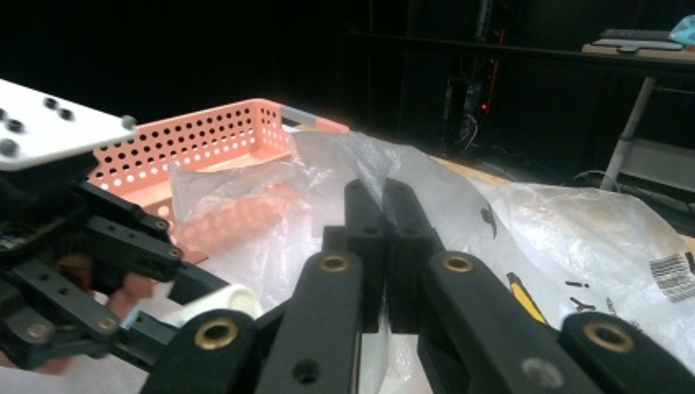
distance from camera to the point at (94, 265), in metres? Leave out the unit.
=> 0.197
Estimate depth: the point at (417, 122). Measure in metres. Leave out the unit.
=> 1.625
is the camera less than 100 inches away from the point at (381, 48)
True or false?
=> True.
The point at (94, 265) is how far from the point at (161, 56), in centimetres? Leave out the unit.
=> 117.3
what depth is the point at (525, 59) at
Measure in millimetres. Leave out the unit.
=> 949
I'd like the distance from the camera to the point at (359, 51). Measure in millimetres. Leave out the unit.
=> 1467
